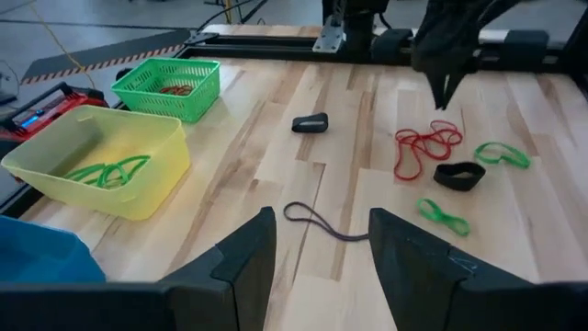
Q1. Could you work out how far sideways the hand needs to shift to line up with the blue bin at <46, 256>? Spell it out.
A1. Left by two hundred eighty-two millimetres

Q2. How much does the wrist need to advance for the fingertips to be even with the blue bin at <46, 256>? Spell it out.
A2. One hundred sixty-nine millimetres

